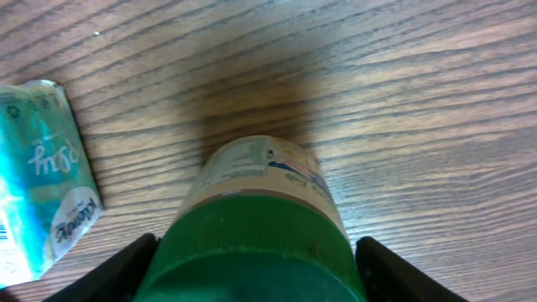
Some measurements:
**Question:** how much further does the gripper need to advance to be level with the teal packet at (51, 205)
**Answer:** About 1.9 cm along the axis.

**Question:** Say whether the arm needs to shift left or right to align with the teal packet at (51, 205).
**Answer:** Left.

